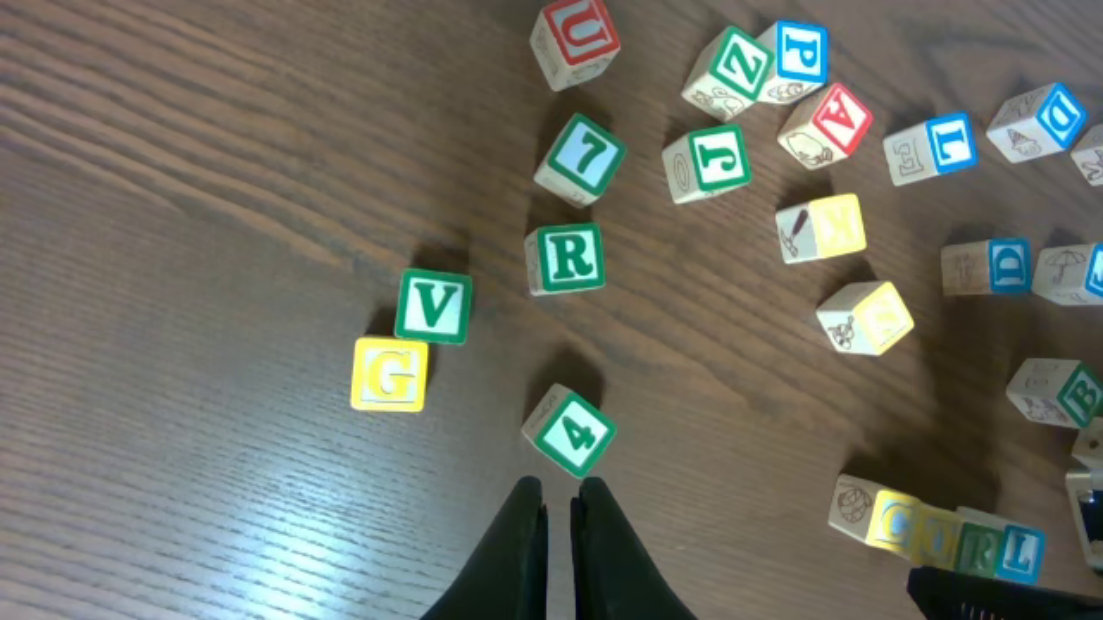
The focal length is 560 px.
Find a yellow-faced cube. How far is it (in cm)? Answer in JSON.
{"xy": [392, 360], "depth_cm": 23.8}
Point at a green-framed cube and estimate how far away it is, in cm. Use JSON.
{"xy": [435, 291], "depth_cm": 24.2}
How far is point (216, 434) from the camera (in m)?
0.249
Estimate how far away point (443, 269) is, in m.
0.273
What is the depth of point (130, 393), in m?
0.242
